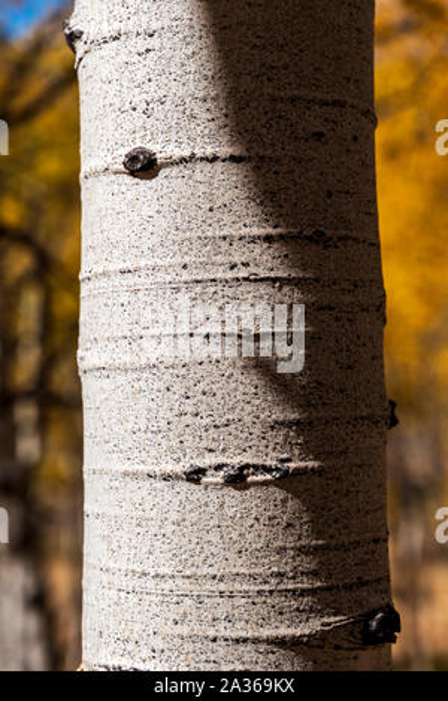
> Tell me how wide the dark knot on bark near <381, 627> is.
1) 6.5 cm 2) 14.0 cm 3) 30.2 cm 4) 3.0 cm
4) 3.0 cm
